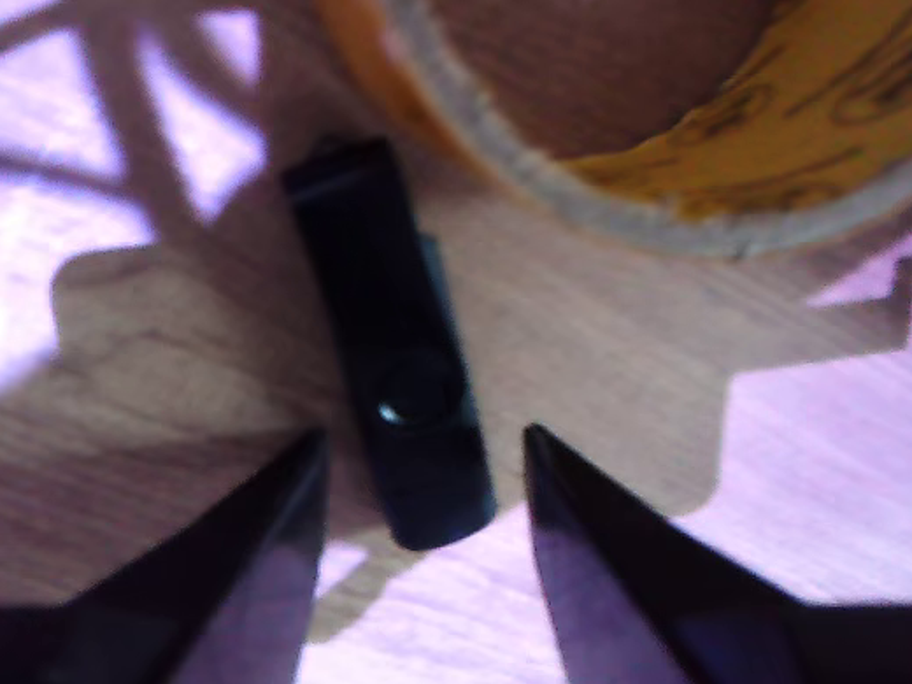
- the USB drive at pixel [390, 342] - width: 1.8 centimetres
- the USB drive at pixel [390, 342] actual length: 6.9 centimetres
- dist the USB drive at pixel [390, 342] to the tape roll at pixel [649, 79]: 6.1 centimetres
